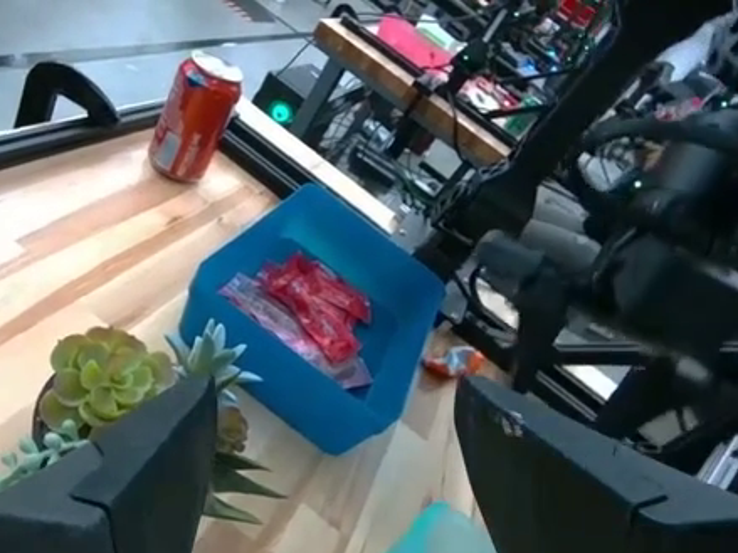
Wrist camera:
Query: Would making a life-size cutout of the red soda can at (205, 93) as large as the blue bin at (313, 226) really is require scaling it up?
Result: Yes
Query: Which of the blue bin at (313, 226) or the red soda can at (205, 93) would leave more free room in a box after being packed?
Result: The red soda can
